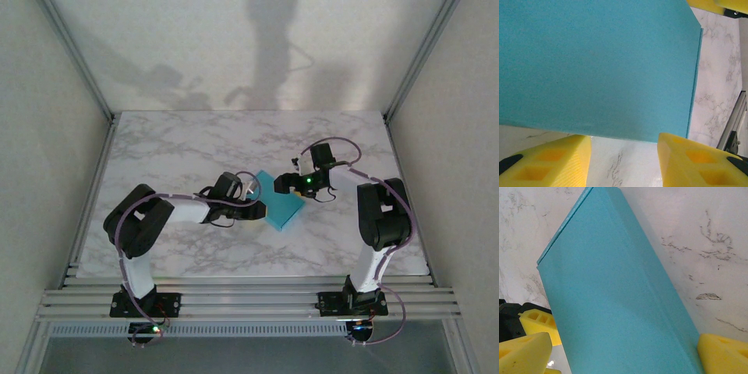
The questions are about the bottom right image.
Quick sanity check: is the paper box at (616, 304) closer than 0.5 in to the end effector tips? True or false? False
